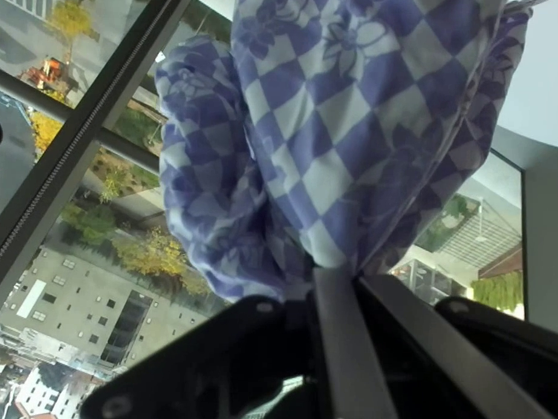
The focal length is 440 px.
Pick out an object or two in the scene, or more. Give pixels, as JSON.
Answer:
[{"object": "blue-and-white checked cloth", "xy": [339, 115]}]

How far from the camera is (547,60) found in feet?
2.431

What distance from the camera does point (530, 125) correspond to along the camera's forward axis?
85.5cm

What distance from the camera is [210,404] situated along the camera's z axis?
9.3cm

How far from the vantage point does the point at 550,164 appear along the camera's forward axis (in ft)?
6.325

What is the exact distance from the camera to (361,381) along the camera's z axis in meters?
0.084

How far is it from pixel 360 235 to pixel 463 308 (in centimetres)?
3.4

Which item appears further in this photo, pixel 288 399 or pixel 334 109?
pixel 334 109

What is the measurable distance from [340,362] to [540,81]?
0.841 metres

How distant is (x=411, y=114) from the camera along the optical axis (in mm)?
132

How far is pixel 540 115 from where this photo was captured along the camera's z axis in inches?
32.73

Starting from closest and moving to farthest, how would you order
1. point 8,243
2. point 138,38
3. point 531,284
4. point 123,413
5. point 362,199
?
point 123,413, point 362,199, point 8,243, point 138,38, point 531,284

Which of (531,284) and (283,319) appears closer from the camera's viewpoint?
(283,319)

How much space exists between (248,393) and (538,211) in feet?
6.767

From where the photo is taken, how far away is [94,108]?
890 millimetres

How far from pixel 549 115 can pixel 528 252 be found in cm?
117.9

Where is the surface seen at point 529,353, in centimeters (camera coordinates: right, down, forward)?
(5.9, 3.4, 10.8)

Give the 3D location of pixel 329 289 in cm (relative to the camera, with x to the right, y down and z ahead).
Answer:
(1.4, 2.3, 13.0)
